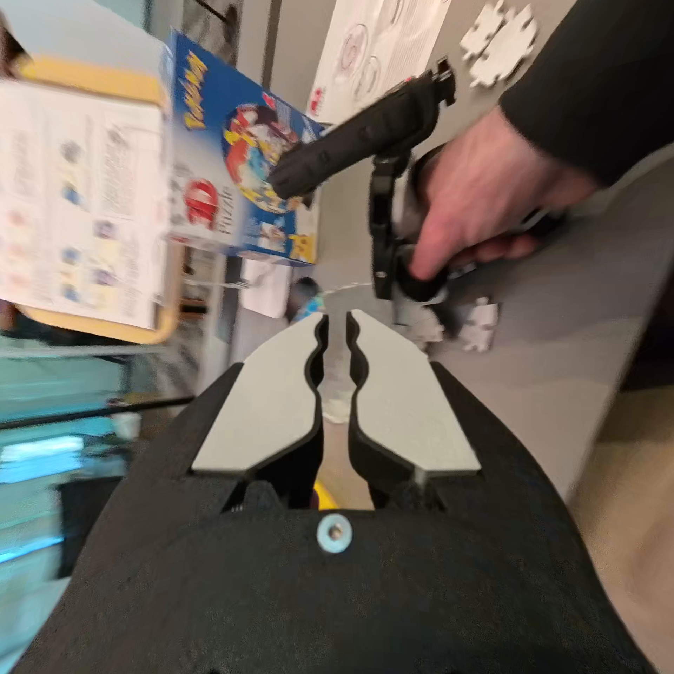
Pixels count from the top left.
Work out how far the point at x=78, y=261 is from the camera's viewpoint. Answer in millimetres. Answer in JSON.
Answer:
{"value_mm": 390}
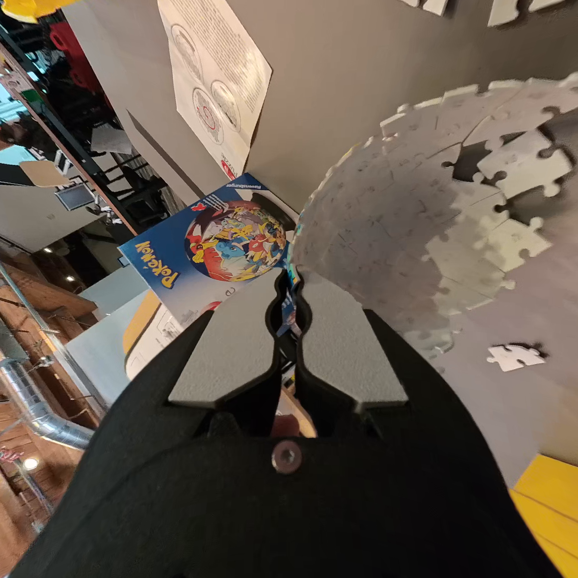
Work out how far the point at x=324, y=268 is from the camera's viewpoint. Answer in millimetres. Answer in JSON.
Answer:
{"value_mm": 177}
